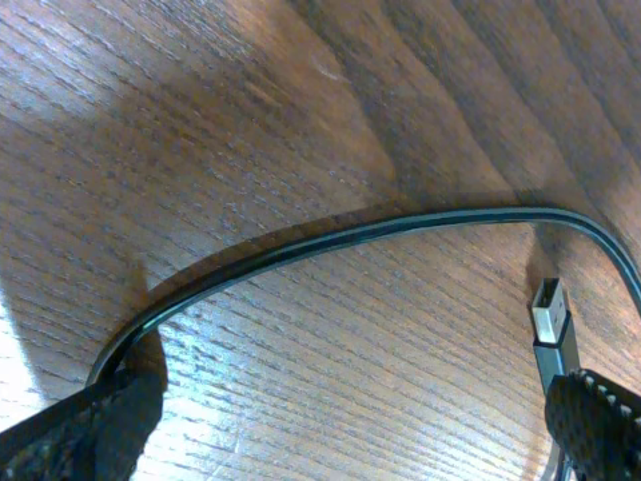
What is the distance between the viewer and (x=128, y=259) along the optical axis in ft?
0.286

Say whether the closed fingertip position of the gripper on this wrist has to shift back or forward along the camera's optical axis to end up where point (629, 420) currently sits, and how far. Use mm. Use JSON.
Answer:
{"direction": "back", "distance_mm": 24}

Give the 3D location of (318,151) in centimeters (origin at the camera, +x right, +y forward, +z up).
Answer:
(0.0, 8.6, 1.7)

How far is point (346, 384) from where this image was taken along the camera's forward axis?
112 mm

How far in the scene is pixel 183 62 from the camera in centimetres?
7.5

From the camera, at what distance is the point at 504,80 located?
0.087 metres

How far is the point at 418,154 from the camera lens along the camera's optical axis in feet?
0.295

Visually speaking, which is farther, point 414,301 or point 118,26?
point 414,301

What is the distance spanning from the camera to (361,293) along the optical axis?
10.1cm

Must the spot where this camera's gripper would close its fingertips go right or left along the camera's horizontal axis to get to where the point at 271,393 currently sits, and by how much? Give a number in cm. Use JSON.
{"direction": "left", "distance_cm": 1.9}

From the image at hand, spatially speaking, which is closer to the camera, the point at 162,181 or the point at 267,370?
the point at 162,181

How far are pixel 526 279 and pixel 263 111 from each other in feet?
0.259

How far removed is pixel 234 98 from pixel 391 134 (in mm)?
31

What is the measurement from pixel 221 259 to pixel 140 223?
1.7cm

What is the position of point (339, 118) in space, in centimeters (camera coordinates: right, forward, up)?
(0.4, 8.4, 2.4)

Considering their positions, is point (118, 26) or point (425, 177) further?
point (425, 177)

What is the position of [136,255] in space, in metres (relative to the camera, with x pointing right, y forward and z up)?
(-0.035, 0.087, -0.003)

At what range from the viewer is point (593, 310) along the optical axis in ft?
0.394

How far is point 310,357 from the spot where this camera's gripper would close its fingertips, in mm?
15

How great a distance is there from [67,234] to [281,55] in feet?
0.167

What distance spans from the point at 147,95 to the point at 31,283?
0.042m

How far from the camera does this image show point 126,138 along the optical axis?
0.078 meters

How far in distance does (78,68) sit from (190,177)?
0.024 m

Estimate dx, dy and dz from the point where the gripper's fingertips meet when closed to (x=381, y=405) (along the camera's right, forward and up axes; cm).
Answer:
(1.0, 2.3, -1.1)

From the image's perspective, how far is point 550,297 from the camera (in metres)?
0.105
